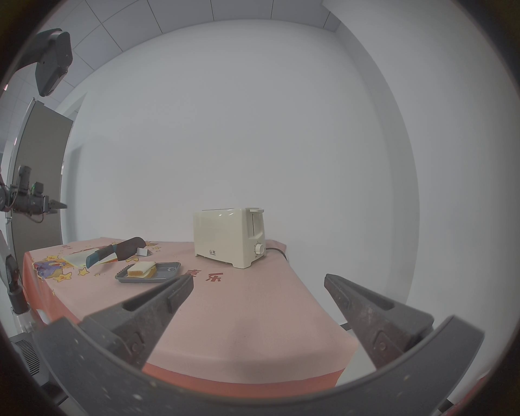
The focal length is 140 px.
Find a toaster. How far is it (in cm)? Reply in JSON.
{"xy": [230, 236], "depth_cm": 37.2}
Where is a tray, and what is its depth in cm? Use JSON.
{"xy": [166, 270], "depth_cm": 31.4}
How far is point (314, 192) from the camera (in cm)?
65.5
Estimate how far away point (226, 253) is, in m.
0.38
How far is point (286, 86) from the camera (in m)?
0.66
